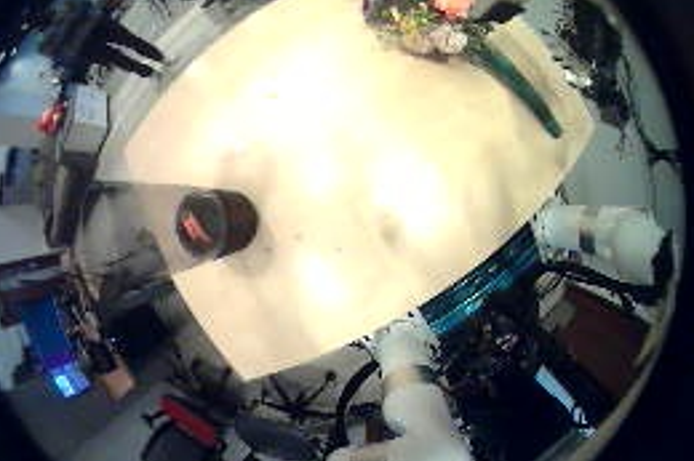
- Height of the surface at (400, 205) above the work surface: 0.000 m
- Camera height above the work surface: 0.337 m
